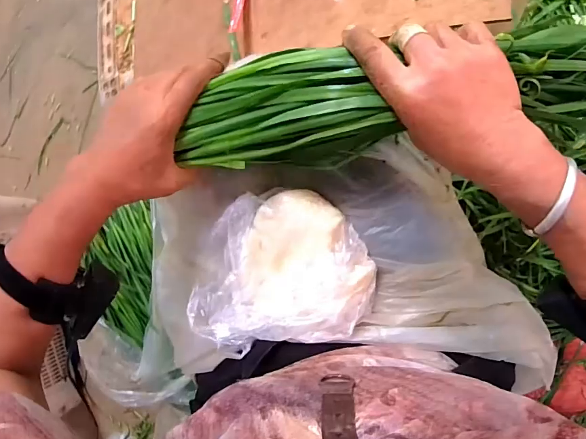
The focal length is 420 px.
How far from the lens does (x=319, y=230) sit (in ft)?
1.116

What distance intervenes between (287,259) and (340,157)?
97mm

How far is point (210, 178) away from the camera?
377 mm

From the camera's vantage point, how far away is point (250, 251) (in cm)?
36.4

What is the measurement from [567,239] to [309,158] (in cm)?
19.3

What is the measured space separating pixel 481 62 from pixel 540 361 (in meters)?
0.339

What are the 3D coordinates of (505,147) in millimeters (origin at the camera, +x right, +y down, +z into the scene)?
(126, -42, 223)

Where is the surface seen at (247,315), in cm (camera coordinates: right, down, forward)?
(-4.1, 8.1, 34.9)

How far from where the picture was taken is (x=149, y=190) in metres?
0.325

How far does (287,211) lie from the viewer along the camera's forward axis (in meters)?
0.344

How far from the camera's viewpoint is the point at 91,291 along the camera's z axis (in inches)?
12.92

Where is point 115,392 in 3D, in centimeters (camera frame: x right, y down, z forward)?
(-36.1, 32.9, 70.2)

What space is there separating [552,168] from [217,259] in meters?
0.285

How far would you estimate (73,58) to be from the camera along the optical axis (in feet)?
3.354

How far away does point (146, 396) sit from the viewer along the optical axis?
2.371 feet

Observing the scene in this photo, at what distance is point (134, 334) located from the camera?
2.695 feet

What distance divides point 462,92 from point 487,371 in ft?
0.921

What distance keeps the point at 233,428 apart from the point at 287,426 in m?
0.031
